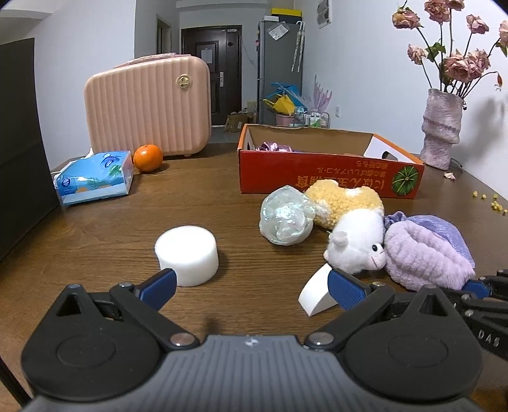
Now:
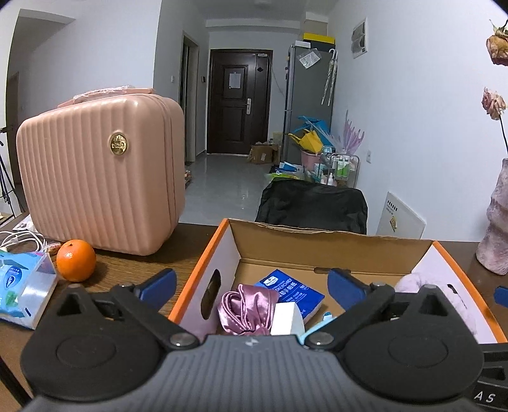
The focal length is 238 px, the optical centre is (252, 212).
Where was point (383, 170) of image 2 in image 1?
[350, 121]
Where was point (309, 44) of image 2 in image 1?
[277, 18]
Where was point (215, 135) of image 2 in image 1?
hidden
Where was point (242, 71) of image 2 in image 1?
[213, 47]
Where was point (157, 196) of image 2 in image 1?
[205, 112]
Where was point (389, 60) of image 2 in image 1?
[350, 29]
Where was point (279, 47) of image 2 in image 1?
[248, 22]
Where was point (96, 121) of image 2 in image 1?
[167, 69]
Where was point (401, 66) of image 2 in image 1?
[360, 34]
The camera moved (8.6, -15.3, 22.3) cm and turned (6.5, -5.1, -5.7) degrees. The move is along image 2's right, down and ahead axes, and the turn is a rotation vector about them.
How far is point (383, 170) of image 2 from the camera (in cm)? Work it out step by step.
Match in image 1: (350, 121)
Lens distortion: too large to triangulate
Estimated depth ~ 137.1 cm
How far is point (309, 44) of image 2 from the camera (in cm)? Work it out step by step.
Match in image 1: (277, 18)
Lens distortion: too large to triangulate
Estimated depth ~ 224.4 cm
